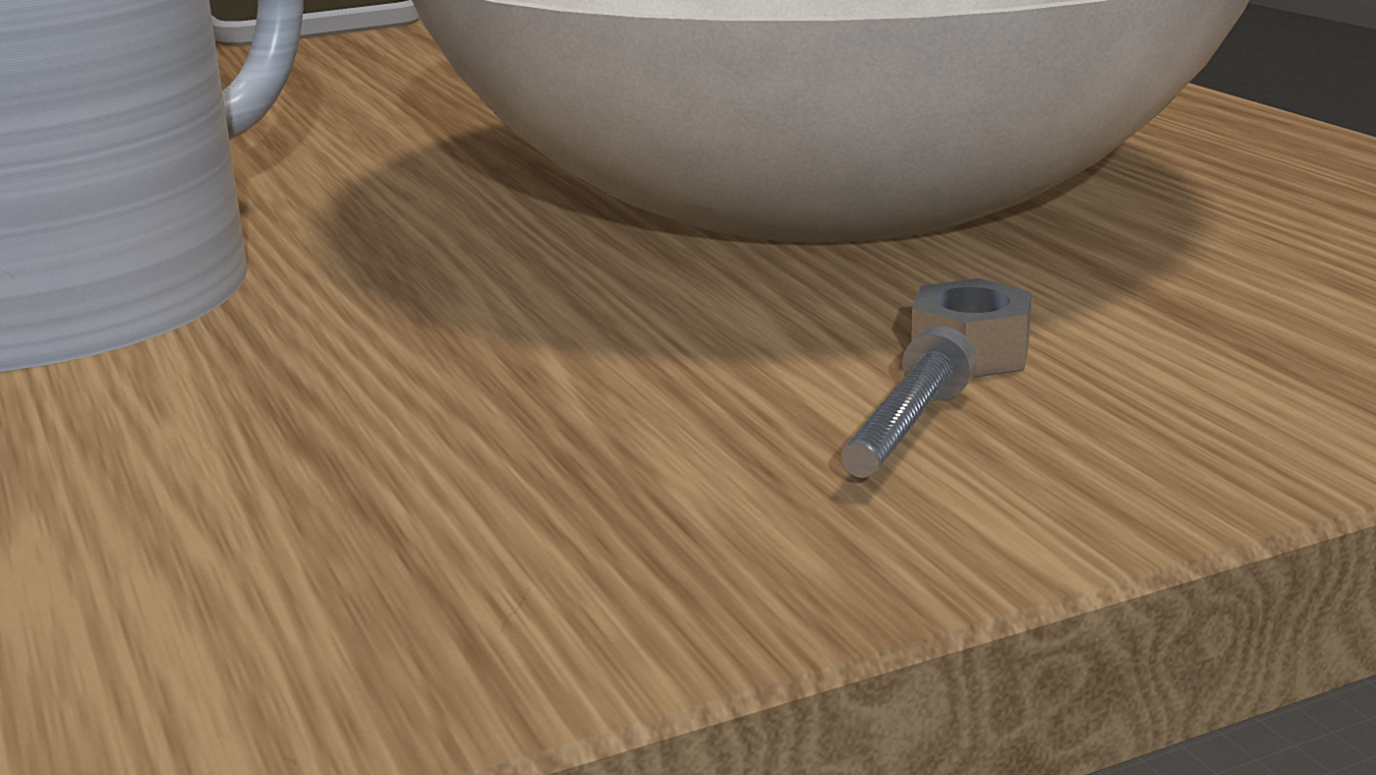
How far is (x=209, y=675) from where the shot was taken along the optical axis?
8.14 inches

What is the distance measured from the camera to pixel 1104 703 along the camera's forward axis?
8.86 inches

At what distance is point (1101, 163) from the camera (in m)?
0.398

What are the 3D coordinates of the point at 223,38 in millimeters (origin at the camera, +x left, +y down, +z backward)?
(153, -115, -554)

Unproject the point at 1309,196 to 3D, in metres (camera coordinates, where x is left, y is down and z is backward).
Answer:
(-0.137, -0.042, -0.370)

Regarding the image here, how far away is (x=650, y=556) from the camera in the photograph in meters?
0.231

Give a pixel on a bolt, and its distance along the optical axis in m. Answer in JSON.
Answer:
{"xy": [924, 383], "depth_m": 0.262}

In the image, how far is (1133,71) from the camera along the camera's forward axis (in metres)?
0.308

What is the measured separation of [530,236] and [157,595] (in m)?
0.153

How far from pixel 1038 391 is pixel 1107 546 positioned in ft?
0.172

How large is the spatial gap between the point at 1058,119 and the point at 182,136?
0.529ft

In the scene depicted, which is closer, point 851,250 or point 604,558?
point 604,558

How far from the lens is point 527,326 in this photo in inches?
12.30

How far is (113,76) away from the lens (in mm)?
294

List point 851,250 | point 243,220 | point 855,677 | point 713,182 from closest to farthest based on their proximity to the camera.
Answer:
point 855,677, point 713,182, point 851,250, point 243,220

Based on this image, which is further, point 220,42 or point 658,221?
point 220,42

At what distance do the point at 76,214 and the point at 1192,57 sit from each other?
0.685ft

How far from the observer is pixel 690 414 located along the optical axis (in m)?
0.273
